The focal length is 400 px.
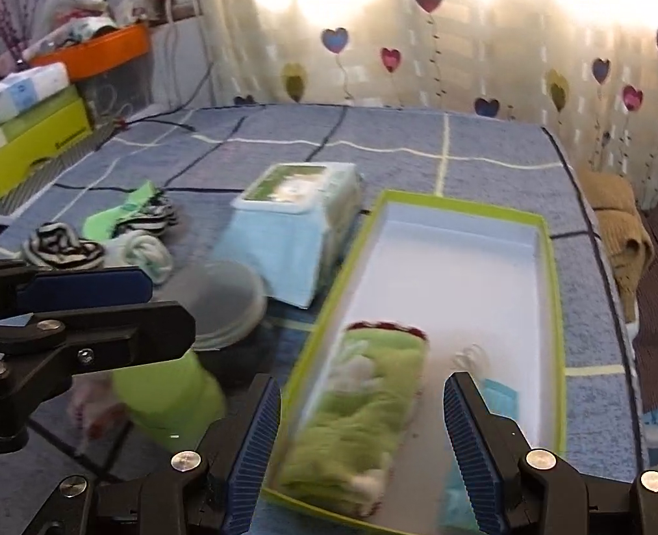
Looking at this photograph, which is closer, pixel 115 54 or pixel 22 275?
pixel 22 275

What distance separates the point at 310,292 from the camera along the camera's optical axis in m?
0.27

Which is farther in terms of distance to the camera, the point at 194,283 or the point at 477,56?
the point at 477,56

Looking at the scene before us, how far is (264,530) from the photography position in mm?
180

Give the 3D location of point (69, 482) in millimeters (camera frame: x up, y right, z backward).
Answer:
(-45, -58, -64)

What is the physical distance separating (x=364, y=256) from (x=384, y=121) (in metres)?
0.35

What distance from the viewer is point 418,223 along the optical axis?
0.37m

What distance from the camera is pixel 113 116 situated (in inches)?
30.39

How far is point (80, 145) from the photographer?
64.5cm

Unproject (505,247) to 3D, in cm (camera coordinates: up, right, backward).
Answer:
(1.9, 16.0, -34.0)

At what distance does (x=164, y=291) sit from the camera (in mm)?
248

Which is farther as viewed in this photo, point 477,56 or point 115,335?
point 477,56

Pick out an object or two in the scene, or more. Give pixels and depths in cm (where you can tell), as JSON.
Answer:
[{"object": "blue face mask", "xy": [501, 398], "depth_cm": 19.5}, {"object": "wipes pack", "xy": [303, 186], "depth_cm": 31.2}, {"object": "green rabbit towel", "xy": [354, 410], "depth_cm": 20.2}, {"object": "clear-lidded green tub", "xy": [225, 300]}, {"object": "striped sock roll", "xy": [59, 244], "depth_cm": 27.7}, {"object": "cluttered shelf", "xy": [30, 143], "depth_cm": 57.8}]

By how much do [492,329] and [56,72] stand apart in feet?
2.77

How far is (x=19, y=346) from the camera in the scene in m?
0.08

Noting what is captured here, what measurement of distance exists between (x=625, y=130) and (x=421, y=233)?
0.57m

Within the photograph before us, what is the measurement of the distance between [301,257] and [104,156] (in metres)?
0.53

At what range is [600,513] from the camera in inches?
2.13
